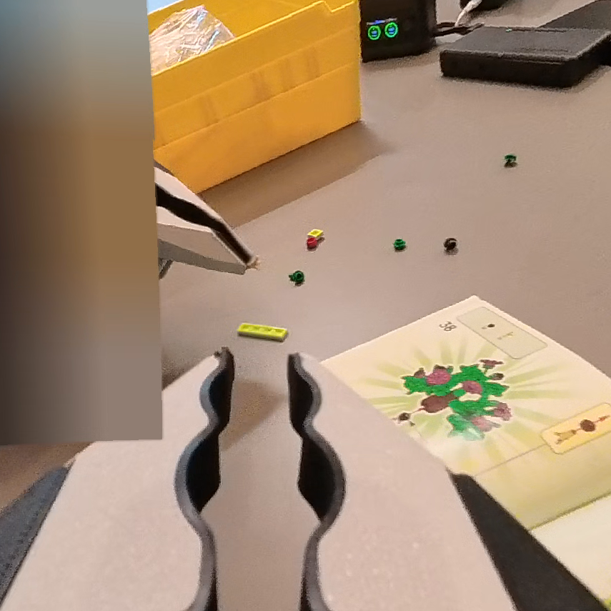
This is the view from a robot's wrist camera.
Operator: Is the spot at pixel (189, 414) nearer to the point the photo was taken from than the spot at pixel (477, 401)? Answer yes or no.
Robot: Yes
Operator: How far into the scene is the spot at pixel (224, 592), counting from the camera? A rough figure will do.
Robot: 22 centimetres
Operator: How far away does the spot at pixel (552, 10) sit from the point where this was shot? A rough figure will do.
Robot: 66 centimetres
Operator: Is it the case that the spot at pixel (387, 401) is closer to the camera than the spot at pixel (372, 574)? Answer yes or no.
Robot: No
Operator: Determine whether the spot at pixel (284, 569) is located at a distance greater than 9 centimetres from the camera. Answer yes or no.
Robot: Yes
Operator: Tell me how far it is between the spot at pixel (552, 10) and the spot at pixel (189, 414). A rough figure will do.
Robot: 69 centimetres
